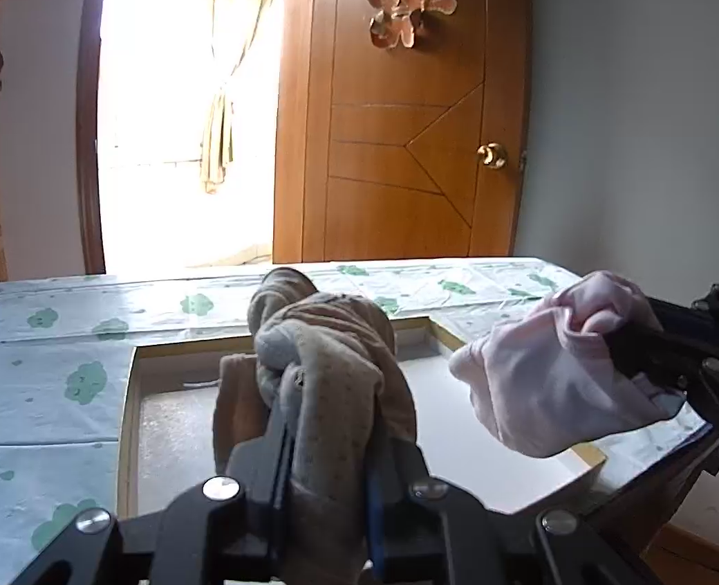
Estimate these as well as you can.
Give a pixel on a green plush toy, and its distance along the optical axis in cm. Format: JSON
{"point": null, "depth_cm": null}
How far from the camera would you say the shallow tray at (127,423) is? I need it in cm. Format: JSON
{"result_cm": 25.0}
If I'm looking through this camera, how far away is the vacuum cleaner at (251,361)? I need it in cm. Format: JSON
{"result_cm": null}
